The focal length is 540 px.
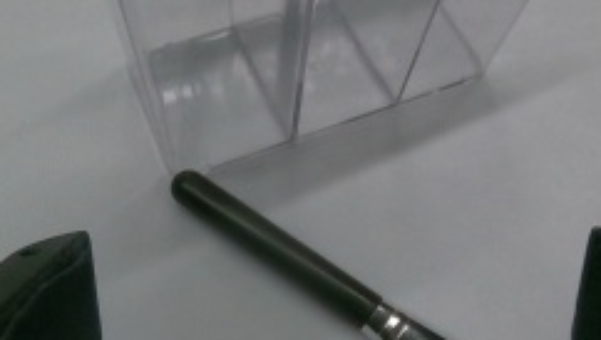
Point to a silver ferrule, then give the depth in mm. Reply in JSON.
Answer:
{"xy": [378, 316], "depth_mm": 153}

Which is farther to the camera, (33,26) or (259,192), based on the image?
(33,26)

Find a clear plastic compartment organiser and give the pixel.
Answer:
(304, 33)

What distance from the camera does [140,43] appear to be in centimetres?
12.4

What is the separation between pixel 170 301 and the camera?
16.0 cm

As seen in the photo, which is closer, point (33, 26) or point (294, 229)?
point (294, 229)

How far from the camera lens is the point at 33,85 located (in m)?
0.194

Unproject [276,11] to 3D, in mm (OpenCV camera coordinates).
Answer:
(-6, -37, 132)

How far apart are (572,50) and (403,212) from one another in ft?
0.343

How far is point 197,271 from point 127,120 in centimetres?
6.2

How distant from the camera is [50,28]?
0.680 ft

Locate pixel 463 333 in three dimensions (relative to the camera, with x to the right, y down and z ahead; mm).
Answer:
(50, 50, 162)

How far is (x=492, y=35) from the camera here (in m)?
0.189

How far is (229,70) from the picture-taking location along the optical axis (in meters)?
0.143

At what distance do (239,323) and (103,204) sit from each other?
60mm

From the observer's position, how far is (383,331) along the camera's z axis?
152 mm

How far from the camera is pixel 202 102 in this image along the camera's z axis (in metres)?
0.149

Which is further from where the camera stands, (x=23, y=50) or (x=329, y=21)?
(x=23, y=50)

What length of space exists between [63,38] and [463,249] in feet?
0.539
